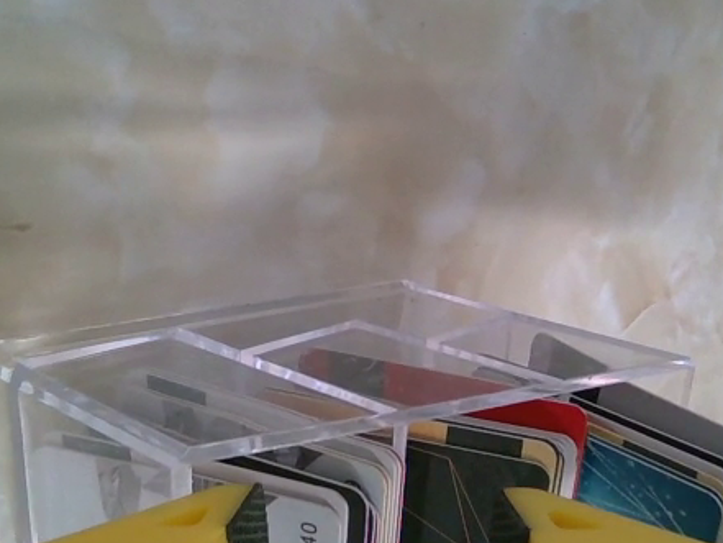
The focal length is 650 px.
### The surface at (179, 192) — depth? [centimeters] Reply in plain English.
The surface at (179, 192) lies at roughly 12 centimeters from the camera.

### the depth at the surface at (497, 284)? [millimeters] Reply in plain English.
The distance from the camera to the surface at (497, 284) is 185 millimeters.

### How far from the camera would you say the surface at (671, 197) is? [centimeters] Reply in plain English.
The camera sees the surface at (671, 197) at a depth of 23 centimeters.

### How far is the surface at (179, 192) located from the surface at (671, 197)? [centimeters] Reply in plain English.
A straight line from the surface at (179, 192) to the surface at (671, 197) would be 18 centimeters long.

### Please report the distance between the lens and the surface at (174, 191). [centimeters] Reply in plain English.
The depth of the surface at (174, 191) is 12 centimeters.

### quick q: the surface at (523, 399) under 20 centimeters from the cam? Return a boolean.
True

